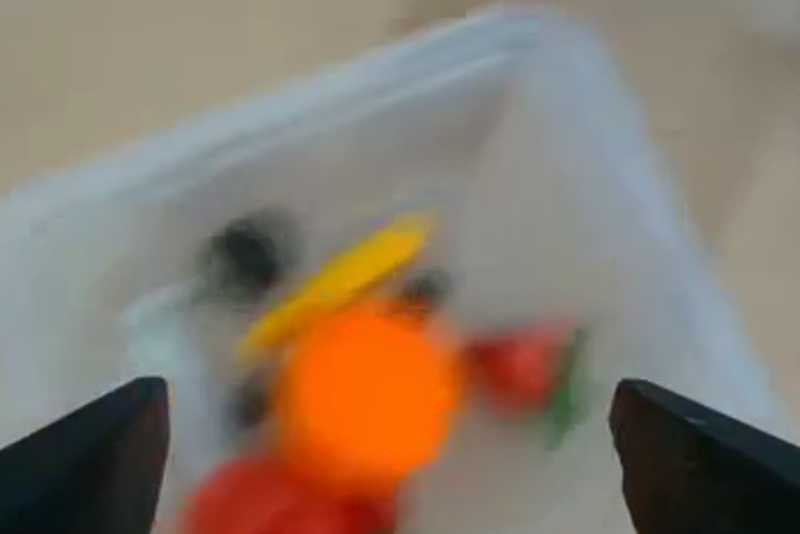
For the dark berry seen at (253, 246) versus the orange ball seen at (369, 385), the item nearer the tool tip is the orange ball.
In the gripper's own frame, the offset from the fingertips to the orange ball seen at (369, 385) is 0.001 m to the right, 0.035 m down and 0.078 m forward.
